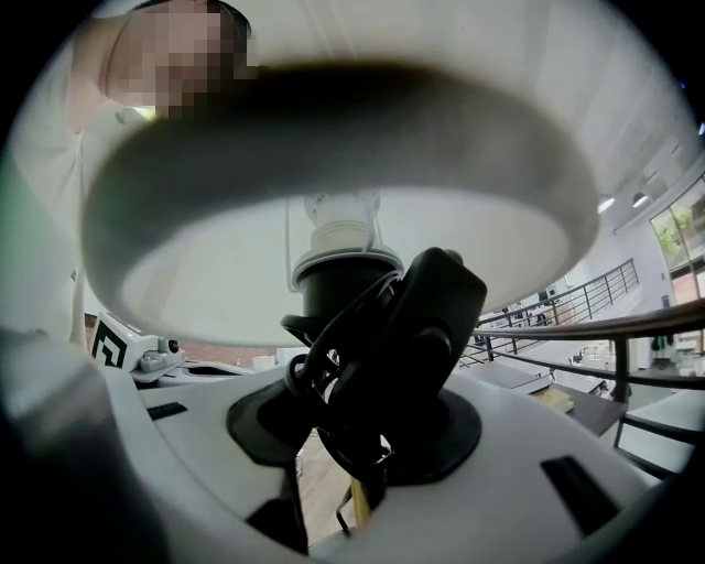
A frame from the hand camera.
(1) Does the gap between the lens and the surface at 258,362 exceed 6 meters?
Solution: no
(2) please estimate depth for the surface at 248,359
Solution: approx. 2.62 meters
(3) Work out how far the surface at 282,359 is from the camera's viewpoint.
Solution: approx. 3.56 meters
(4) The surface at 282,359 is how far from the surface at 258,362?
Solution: approx. 0.99 meters
